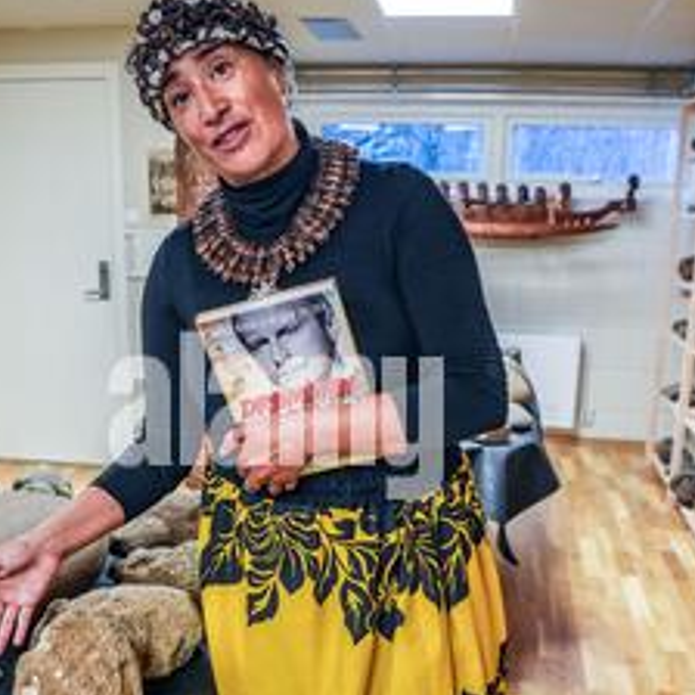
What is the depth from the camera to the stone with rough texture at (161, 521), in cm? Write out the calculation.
Opposite edges: (114, 553), (201, 493)
Physical span across the view ≈ 18.5 cm
Span in the image = √((201 − 114)² + (553 − 493)²) = 106 px
Focal length ≈ 860 px
Distance = focal length × physical span / span in the image = 860 × 18.5 / 106 = 150.1 cm
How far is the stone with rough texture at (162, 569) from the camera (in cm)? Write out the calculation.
Opposite edges: (115, 569), (198, 569)
Physical span across the view ≈ 12.6 cm
Span in the image = 198 − 115 = 83 px
Distance = focal length × physical span / span in the image = 860 × 12.6 / 83 = 130.6 cm
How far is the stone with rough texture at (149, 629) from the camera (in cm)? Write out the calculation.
Opposite edges: (58, 602), (190, 659)
Physical span across the view ≈ 18.0 cm
Span in the image = √((190 − 58)² + (659 − 602)²) = 144 px
Distance = focal length × physical span / span in the image = 860 × 18.0 / 144 = 107.5 cm
